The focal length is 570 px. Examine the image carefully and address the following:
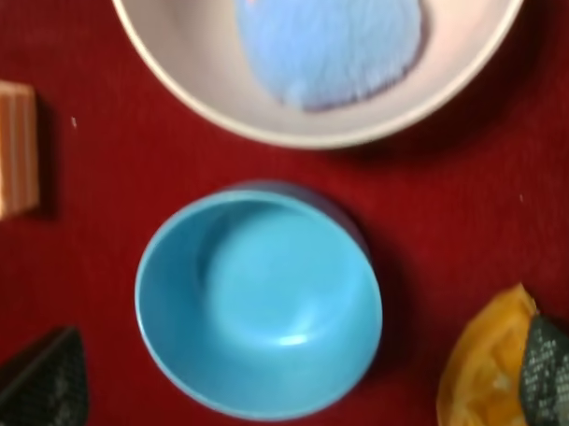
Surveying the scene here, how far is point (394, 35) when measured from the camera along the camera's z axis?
0.698 ft

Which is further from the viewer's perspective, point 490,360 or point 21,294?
point 21,294

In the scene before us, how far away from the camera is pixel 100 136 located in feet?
0.98

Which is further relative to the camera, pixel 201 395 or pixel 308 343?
pixel 308 343

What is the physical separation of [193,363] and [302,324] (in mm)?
63

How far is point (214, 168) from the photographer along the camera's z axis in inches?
11.69

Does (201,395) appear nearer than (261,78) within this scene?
No

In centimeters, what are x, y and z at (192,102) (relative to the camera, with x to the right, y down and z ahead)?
(-3.3, -4.0, 20.8)

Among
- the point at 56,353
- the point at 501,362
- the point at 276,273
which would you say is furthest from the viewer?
the point at 276,273

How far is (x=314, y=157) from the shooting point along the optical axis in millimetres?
288

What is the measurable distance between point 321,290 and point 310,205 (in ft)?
0.27

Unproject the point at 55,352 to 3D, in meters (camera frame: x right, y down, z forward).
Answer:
(-0.038, 0.023, 0.095)

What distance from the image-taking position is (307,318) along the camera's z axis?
315mm

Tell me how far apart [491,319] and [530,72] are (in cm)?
11.8

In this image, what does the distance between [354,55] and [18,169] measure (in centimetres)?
17.9

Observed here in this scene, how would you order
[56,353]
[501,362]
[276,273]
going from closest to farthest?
1. [56,353]
2. [501,362]
3. [276,273]

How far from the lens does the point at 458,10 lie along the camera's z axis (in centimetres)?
22.9

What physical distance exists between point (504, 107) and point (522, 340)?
0.11 metres

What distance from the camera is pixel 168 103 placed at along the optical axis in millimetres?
289

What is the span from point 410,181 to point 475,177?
0.03 metres

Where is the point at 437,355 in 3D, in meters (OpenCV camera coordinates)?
(0.083, 0.078, 0.312)

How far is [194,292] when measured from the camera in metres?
0.31

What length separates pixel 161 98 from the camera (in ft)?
0.95
